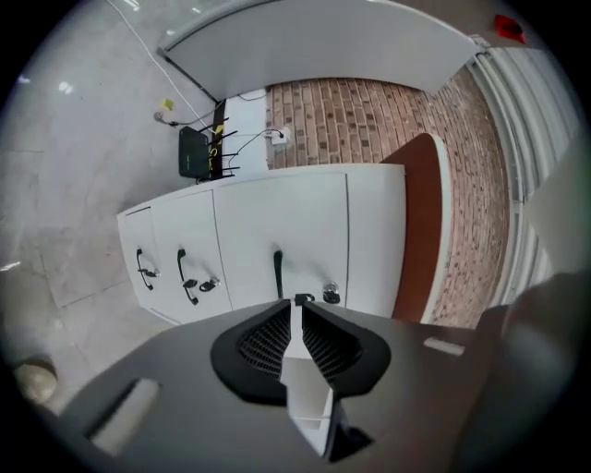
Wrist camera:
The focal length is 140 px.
Checking the spot at <196, 279> against the spot at <331, 253>, the one with less depth is the spot at <331, 253>.
The additional distance from the camera to the spot at <385, 122>, beyond the spot at <424, 235>, is 48.2 cm.
Between the spot at <181, 218> and the spot at <389, 120>, the one that lies farther from the camera is the spot at <389, 120>.
As far as I can tell, the spot at <350, 252> is 17.1 cm from the camera.
The direct distance between the spot at <389, 120> and the spot at <196, 279> works out to 114.1 cm.
